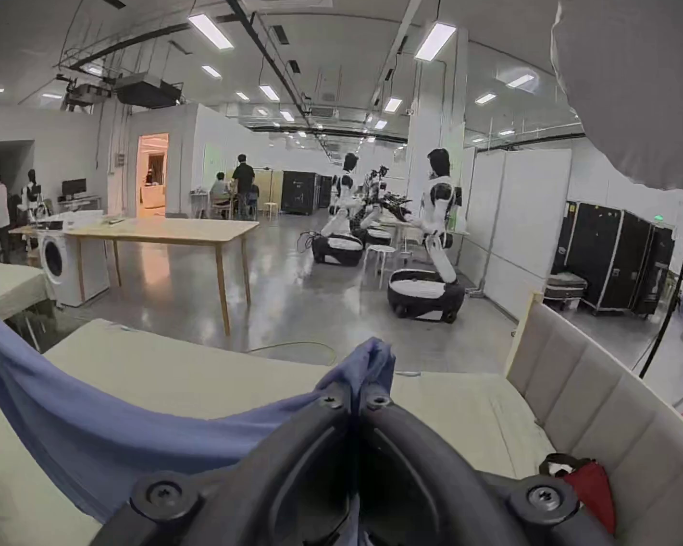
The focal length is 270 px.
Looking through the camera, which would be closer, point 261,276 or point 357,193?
point 261,276

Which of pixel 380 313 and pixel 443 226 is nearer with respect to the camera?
pixel 443 226

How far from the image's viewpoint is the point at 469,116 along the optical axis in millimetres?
6379

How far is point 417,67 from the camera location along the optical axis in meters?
4.59

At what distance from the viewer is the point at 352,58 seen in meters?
5.80

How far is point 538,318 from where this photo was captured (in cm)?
81.4

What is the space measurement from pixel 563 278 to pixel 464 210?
1.70 m

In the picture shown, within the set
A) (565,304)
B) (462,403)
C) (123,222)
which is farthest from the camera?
(565,304)

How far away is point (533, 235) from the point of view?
2180mm

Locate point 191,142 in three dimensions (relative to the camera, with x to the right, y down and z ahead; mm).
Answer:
(-3732, -3152, 5580)

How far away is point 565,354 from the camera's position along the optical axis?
2.061ft

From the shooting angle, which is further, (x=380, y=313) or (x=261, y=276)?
(x=261, y=276)

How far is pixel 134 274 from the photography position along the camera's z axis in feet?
9.28

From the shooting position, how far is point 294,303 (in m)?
2.59

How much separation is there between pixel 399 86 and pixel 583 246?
5.55 metres

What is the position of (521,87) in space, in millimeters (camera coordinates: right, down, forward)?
(4569, -4848, 4928)

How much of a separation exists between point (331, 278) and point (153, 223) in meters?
2.10

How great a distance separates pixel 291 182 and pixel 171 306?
5472 mm

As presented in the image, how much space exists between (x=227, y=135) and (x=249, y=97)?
125.7cm

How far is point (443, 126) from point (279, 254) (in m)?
4.15

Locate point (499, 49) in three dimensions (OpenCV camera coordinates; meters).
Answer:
(3.530, -5.177, 4.145)

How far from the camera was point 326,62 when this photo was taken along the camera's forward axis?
6128 mm

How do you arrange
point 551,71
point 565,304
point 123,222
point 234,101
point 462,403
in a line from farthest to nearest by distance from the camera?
point 234,101 > point 551,71 > point 565,304 > point 123,222 > point 462,403
